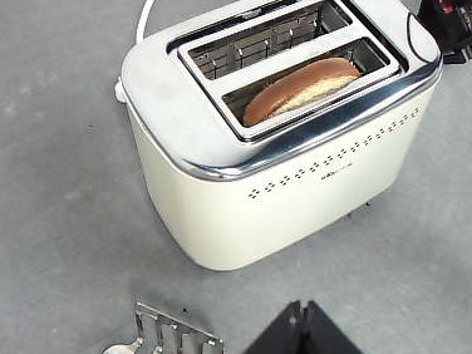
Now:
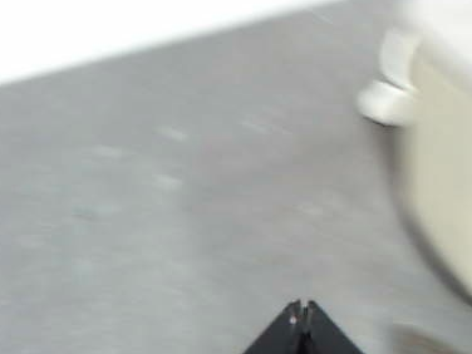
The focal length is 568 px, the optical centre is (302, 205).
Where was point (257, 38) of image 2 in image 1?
[0, 2]
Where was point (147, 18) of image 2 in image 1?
out of view
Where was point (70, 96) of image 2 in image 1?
out of view
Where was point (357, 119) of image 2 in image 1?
[105, 100]
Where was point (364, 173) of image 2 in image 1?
[114, 156]
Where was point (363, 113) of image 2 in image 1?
[111, 94]
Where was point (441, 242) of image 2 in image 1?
[168, 229]
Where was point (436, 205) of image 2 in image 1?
[160, 206]
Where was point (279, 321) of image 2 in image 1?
on the gripper
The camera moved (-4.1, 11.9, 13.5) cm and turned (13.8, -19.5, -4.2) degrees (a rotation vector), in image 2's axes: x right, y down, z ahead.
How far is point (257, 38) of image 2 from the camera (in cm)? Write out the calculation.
In image 1: (0, 2)
Lens distortion: small
Without the rotation = (0, 2) rotated by (-13.8, 19.5, 4.2) degrees = (235, 149)
Disparity in y = 149 - 38 = 111 px
Pixels from centre = 149 - 205 = -56 px
Depth = (focal length * move down - pixels from centre * move ahead) / disparity = (568 * 11.9 - (-56) * 13.5) / 111 = (6759.2 - (-756)) / 111 = 7515.2 / 111 = 67.7 cm
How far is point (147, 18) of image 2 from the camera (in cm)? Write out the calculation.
In image 1: out of view, so can't triangulate
Estimated depth ≈ 68.2 cm
